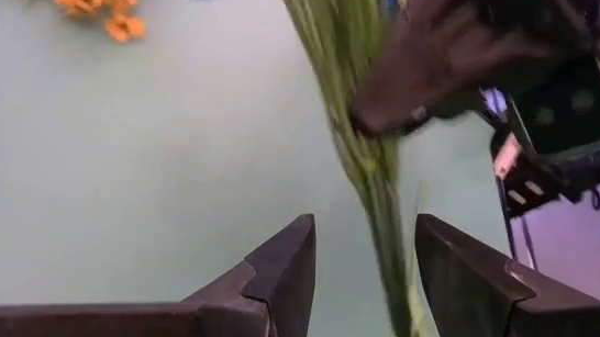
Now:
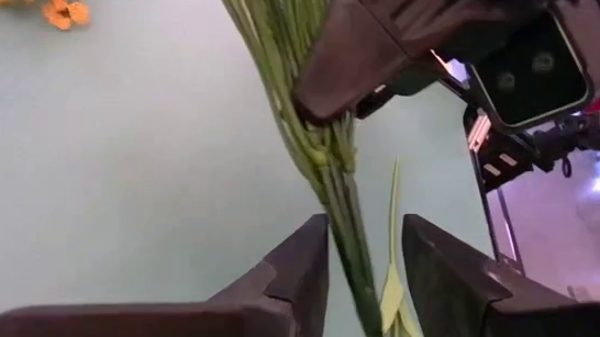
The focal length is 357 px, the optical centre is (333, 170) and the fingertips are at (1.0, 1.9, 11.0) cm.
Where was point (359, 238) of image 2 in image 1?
[396, 245]
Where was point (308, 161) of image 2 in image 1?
[357, 169]
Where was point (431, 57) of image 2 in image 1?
[474, 86]
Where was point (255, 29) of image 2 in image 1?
[322, 52]
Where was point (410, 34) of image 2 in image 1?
[459, 63]
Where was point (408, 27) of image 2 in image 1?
[458, 56]
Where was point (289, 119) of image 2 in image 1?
[343, 130]
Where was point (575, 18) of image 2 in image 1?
out of view
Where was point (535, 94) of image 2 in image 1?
[572, 129]
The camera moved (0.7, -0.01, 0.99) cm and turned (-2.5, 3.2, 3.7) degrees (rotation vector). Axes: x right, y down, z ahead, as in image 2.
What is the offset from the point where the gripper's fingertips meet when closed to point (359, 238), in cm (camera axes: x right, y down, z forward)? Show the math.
In image 1: (396, 245)
Lens distortion: small
With the camera's turn undone = (396, 245) rotated by (2.5, -3.2, -3.7) degrees = (379, 225)
Shift in x = 379 − 359 = 20 px
Pixels from centre = 379 − 333 = 46 px
Depth = (focal length × move right − pixels from centre × move ahead) ÷ shift = (357 × 0.7 − 46 × 0.99) ÷ 20 = (249.9 − 45.54) ÷ 20 = 204.36 ÷ 20 = 10.2 cm
Right of the camera = (x − centre x) × depth ÷ focal length = (359 − 333) × 10.2 ÷ 357 = 0.7 cm
Down from the camera = (y − centre y) × depth ÷ focal length = (238 − 170) × 10.2 ÷ 357 = 1.9 cm
Offset = (right, down, depth) − fingertips = (0.7, 1.9, 10.2) − (1.0, 1.9, 11.0) = (-0.3, 0.0, -0.8) cm
Between the fingers? yes
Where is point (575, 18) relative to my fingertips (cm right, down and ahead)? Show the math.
In image 1: out of view, so can't triangulate
Estimated depth ≈ 13.8 cm
Right of the camera ≈ 9.5 cm
Down from the camera ≈ -6.0 cm
Offset = (right, down, depth) − fingertips = (9.5, -6.0, 13.8) − (1.0, 1.9, 11.0) = (8.5, -7.9, 2.8) cm
Between the fingers? no
